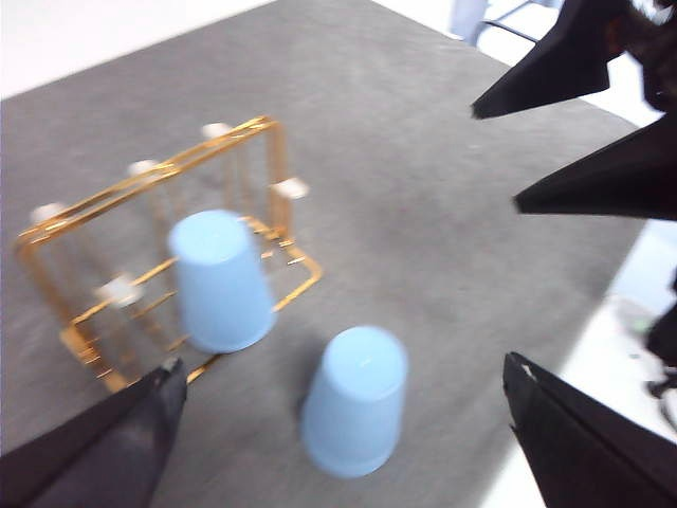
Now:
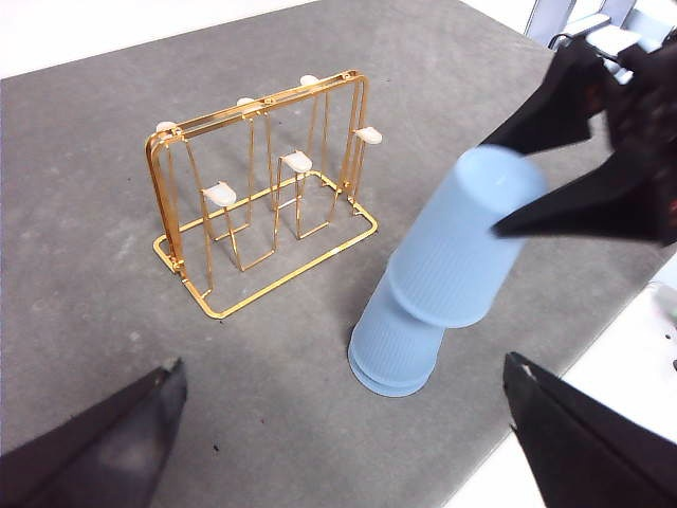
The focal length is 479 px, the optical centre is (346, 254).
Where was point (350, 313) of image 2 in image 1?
[300, 382]
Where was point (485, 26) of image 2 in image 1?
[407, 31]
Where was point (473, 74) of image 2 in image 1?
[401, 85]
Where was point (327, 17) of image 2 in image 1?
[240, 36]
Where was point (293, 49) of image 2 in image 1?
[206, 76]
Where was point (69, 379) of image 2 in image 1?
out of view
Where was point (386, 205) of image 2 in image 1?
[326, 246]
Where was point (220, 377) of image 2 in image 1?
hidden
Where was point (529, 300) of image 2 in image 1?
[488, 333]
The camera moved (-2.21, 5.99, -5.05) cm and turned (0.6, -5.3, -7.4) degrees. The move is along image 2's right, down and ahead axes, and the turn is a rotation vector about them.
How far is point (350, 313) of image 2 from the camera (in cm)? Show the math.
Match in image 1: (300, 382)
Lens distortion: small
Without the rotation = (300, 382) rotated by (-0.6, 5.3, 7.4) degrees = (328, 382)
Parallax in y = 382 - 313 = 69 px
Pixels from centre = 382 - 254 = 128 px
Depth = (focal length * move down - pixels from centre * move ahead) / parallax = (479 * 5.99 - 128 * (-5.05)) / 69 = (2869.21 - (-646.4)) / 69 = 3515.61 / 69 = 51.0 cm
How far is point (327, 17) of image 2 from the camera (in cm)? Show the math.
Match in image 1: (240, 36)
Lens distortion: small
Without the rotation = (240, 36) rotated by (-0.6, 5.3, 7.4) degrees = (314, 36)
Parallax in y = 36 - 17 = 19 px
Pixels from centre = 36 - 254 = -218 px
Depth = (focal length * move down - pixels from centre * move ahead) / parallax = (479 * 5.99 - (-218) * (-5.05)) / 19 = (2869.21 - 1100.9) / 19 = 1768.31 / 19 = 93.1 cm
